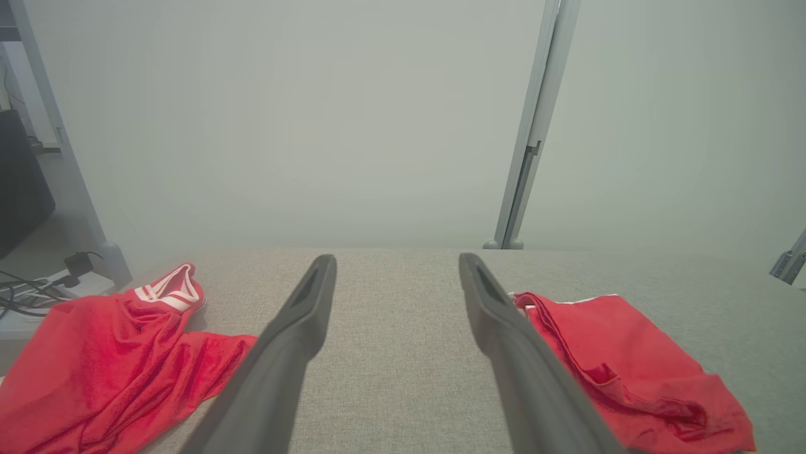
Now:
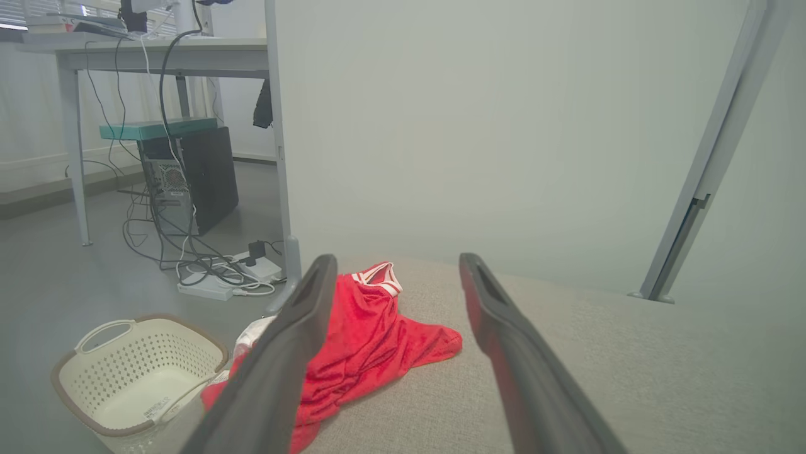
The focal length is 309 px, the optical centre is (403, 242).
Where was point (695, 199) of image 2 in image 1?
[529, 147]
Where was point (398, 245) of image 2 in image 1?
[248, 233]
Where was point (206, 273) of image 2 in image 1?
[6, 309]
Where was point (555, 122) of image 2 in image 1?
[391, 77]
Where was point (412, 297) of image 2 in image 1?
[228, 300]
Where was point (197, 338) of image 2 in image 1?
out of view
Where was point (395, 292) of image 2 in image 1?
[186, 305]
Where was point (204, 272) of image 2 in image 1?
[3, 308]
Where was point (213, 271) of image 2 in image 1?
[16, 304]
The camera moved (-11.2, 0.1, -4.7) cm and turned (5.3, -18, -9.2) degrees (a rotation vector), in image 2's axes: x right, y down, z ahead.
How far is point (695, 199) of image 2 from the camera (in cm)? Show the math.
Match in image 1: (529, 147)
Lens distortion: too large to triangulate
Depth by eye ≈ 66.5 cm
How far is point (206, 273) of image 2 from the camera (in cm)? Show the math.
Match in image 1: (6, 309)
Lens distortion: too large to triangulate
Depth by eye ≈ 113.9 cm
